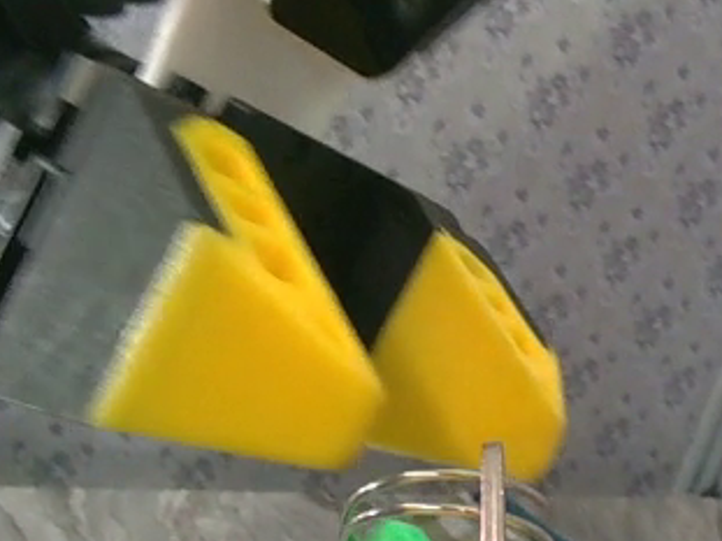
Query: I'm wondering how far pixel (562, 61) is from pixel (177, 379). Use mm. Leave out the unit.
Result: 653
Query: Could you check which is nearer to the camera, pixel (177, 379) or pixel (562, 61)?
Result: pixel (177, 379)
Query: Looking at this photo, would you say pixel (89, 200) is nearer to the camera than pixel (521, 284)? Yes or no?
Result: yes
